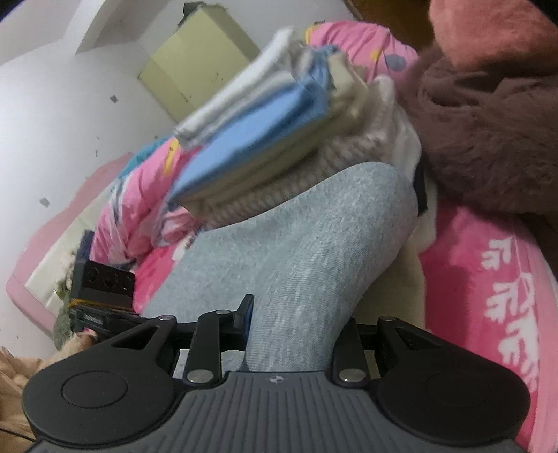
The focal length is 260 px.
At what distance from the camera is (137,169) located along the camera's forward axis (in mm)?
794

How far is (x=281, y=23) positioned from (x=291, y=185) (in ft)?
8.174

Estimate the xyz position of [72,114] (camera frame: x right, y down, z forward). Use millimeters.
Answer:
(-1718, -1063, 1493)

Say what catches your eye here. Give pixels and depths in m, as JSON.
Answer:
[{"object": "stacked clothes", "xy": [265, 139], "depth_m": 0.202}]

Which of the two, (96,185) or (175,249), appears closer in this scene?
(175,249)

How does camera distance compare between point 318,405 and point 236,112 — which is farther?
point 236,112

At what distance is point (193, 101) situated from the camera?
2.144 meters

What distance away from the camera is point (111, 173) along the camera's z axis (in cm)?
170.5

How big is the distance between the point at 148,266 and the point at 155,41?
2.856 m

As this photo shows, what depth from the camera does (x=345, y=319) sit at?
82mm

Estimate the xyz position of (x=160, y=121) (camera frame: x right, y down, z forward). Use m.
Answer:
(-1.169, -1.198, 2.239)

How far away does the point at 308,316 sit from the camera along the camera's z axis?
0.253 feet

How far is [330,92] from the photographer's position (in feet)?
0.620

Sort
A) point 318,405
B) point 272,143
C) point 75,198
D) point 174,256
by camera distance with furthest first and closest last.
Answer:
point 75,198
point 174,256
point 272,143
point 318,405

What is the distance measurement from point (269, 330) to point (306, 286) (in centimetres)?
1.8

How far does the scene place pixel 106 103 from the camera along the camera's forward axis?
1.784 meters

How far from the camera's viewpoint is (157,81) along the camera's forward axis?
2.069 m

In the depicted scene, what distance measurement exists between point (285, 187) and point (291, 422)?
0.210 metres
